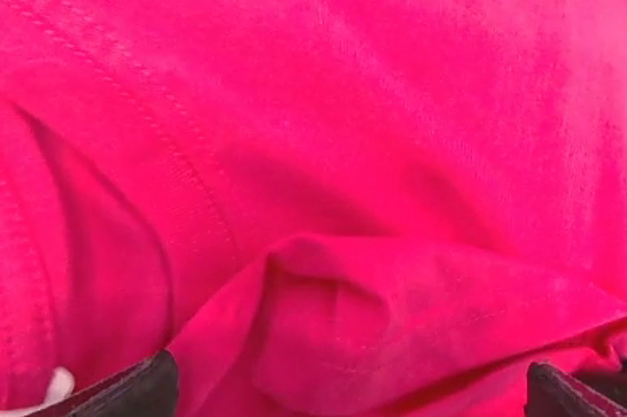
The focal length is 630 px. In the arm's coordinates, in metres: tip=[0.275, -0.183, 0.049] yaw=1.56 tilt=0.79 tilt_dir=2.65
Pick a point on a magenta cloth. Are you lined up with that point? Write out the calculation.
Magenta cloth: at (377, 158)
Going straight down, the gripper lands at: (311, 345)
Offset right in the picture ≈ 0.022 m
Offset up in the picture ≈ 0.050 m
Picture right, in the arm's axes = (cos(yaw), sin(yaw)) = (cos(1.56), sin(1.56)) = (0.011, 1.000)
Picture up, in the arm's axes = (-sin(yaw), cos(yaw)) = (-1.000, 0.011)
Move = offset right · picture right + offset up · picture up = 0.022 · (0.011, 1.000) + 0.050 · (-1.000, 0.011) = (-0.050, 0.023) m
Goal = tip + move = (0.275, -0.183) + (-0.050, 0.023) = (0.225, -0.160) m
Length of the move = √((-0.050)² + 0.023²) = 0.055 m
Lined up (within 0.02 m)? 0.055 ≥ 0.02, so no
